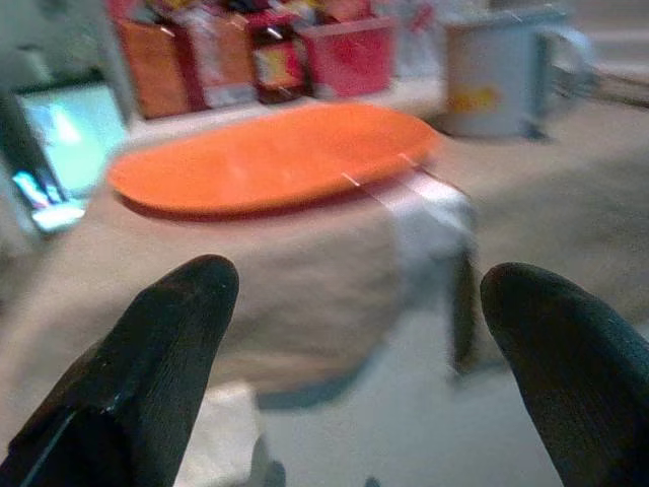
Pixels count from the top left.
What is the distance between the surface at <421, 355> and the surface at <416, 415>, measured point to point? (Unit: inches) 2.7 in
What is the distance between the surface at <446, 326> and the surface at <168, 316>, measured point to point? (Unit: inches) 10.1 in
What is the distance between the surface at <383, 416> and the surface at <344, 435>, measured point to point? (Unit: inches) 1.3 in
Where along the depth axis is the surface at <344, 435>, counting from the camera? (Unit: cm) 32.0 cm
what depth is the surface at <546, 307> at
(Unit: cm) 7.8 cm
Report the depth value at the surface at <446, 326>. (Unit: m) 0.297 m
